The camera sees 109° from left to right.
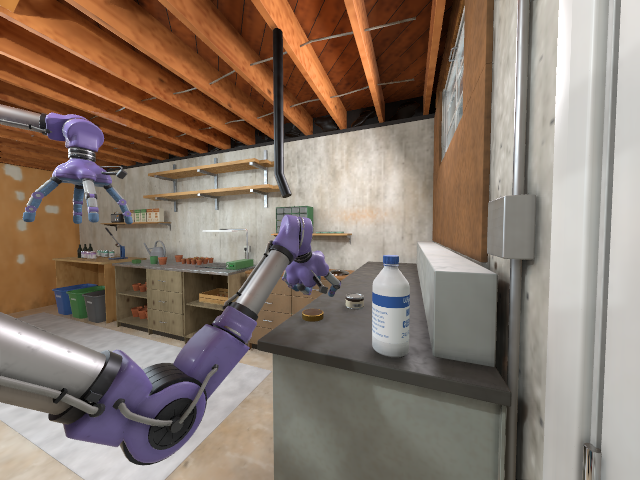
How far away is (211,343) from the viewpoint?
0.37 m

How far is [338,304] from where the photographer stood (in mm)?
953

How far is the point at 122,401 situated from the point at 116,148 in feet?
13.99

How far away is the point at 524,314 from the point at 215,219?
3317 mm

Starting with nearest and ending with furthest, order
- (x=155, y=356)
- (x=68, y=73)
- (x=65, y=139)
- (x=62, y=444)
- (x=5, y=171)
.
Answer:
(x=65, y=139), (x=62, y=444), (x=68, y=73), (x=155, y=356), (x=5, y=171)

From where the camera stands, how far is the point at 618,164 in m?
0.20

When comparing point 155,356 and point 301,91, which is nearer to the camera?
point 301,91

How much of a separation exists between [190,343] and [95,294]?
4468mm

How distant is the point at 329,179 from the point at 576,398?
97.12 inches

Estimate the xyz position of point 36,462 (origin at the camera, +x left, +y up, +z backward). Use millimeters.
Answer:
(1606, -1261, -1302)

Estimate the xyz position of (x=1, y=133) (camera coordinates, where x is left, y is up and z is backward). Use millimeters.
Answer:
(3643, 1218, -2628)

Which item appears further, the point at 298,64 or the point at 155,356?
the point at 155,356

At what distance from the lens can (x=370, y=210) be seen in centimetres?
239.7

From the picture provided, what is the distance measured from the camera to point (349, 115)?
2542 millimetres

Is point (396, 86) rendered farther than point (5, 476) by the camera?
Yes

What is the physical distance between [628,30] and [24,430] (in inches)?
115.44

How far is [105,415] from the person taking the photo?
0.26 meters

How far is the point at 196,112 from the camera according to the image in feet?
7.16

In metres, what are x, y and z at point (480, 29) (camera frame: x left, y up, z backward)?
(-0.494, 0.648, -0.707)

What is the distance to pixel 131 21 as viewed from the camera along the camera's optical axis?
1312 mm

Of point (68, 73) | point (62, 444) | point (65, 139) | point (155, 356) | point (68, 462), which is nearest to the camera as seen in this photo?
point (65, 139)

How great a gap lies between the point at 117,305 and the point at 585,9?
14.269 feet

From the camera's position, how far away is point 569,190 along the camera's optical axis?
240mm
